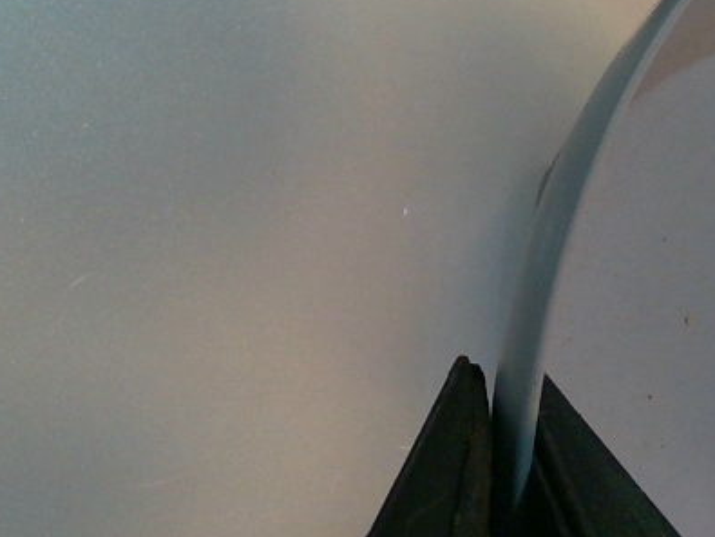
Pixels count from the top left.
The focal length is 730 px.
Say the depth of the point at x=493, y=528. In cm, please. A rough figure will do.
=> About 9cm from the camera.
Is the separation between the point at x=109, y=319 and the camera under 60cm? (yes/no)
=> Yes.
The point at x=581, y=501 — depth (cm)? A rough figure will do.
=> Around 7cm.
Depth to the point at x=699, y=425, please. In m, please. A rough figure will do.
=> About 0.13m.
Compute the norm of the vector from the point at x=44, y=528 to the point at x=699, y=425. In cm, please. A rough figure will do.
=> roughly 30cm
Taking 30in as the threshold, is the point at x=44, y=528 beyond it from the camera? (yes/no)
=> No.
